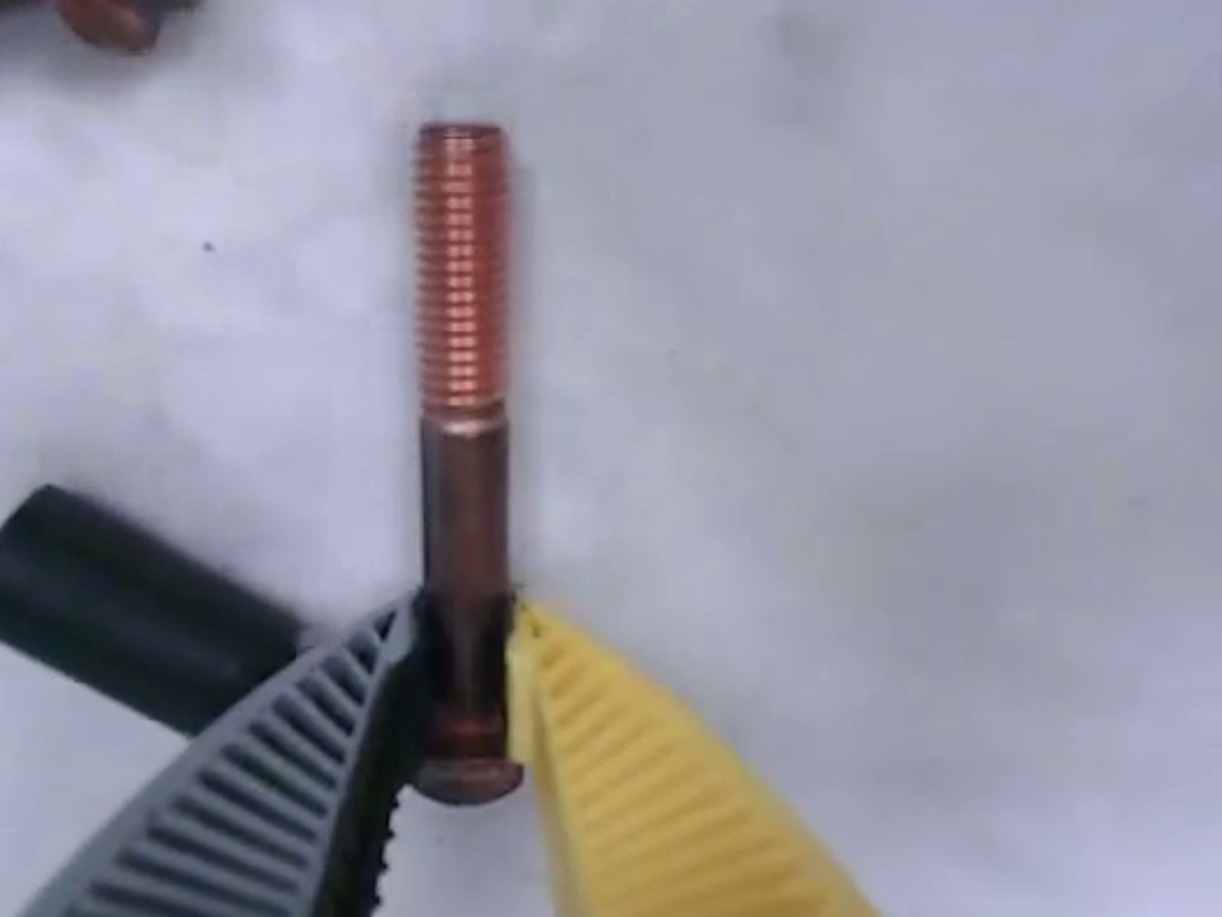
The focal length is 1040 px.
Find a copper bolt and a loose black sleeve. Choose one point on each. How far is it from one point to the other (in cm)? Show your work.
Copper bolt: pixel (464, 369), depth ≈ 11.0 cm
Loose black sleeve: pixel (126, 612), depth ≈ 11.5 cm
Difference in the image plane ≈ 4.6 cm
Depth difference = 11.5 - 11.0 = 0.5 cm
Distance = √(difference in the image plane² + depth difference²) = √(4.6² + 0.5²) = 4.6 cm
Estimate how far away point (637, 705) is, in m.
0.10
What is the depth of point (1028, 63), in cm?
10.1
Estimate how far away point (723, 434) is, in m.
0.12
